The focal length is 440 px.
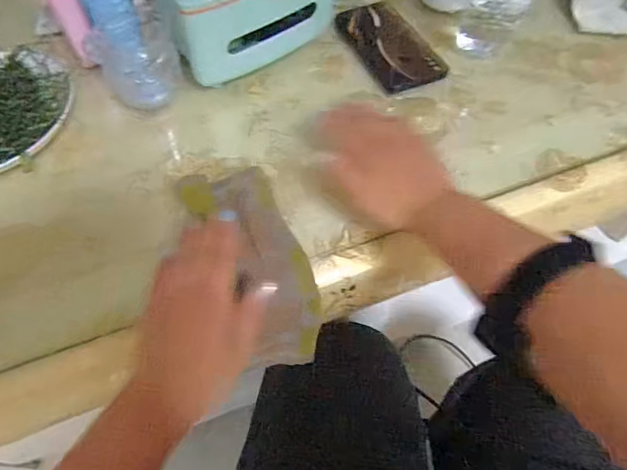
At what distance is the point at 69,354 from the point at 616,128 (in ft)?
1.919

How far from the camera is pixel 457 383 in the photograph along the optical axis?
1.754ft

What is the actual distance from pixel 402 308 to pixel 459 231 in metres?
0.410

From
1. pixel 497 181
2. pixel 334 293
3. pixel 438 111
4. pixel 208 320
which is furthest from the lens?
pixel 438 111

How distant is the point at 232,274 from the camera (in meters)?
0.325

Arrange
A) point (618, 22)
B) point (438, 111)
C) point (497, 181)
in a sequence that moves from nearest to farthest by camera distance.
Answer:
point (497, 181) → point (438, 111) → point (618, 22)

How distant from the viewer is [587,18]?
57.8 cm

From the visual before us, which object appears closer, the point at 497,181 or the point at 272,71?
the point at 497,181

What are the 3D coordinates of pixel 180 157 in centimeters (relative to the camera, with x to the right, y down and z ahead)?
(-14.5, -8.4, 45.4)

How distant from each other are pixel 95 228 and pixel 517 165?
0.436 metres

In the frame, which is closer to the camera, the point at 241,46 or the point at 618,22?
the point at 241,46

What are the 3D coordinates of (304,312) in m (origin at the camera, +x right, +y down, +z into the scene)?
(-0.011, 0.070, 0.406)

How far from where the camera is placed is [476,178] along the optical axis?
1.525 feet

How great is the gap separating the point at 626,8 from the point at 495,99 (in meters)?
0.213

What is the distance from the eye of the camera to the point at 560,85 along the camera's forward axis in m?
0.531

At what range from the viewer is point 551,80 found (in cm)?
53.5

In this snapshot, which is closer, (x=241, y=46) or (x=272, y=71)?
(x=241, y=46)

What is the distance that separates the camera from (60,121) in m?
0.426

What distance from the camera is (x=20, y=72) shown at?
1.569ft

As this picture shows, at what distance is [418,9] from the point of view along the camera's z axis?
2.023 feet

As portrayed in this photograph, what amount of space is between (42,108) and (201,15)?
0.669ft

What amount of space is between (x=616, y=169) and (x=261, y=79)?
38.6 centimetres

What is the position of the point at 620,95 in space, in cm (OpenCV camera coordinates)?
(33.1, -15.5, 52.5)
